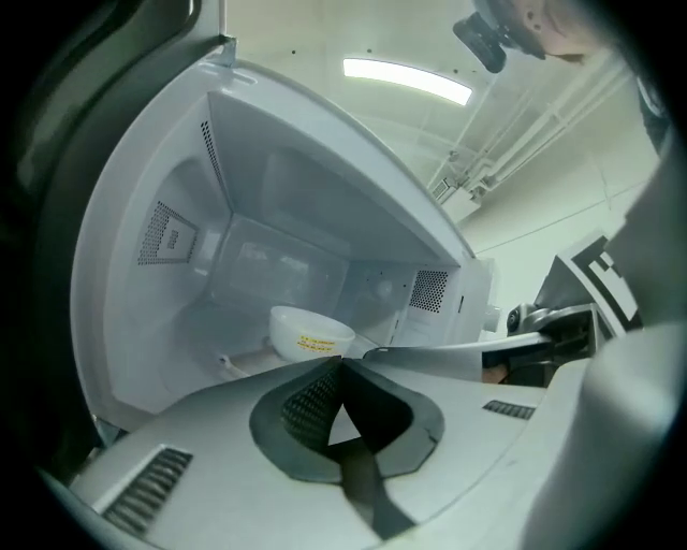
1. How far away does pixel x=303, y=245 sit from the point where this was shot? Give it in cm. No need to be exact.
34 cm
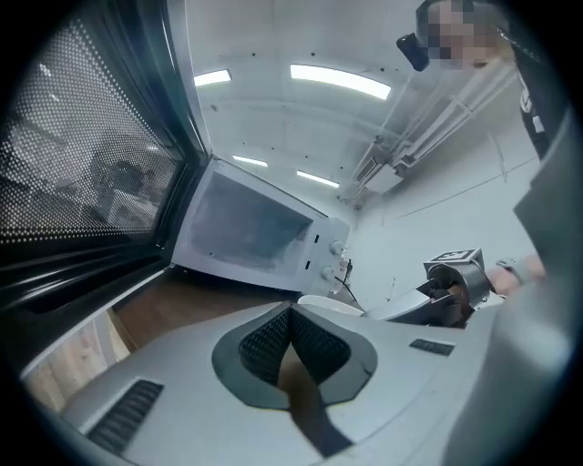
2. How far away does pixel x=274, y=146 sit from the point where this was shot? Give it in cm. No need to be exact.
355 cm
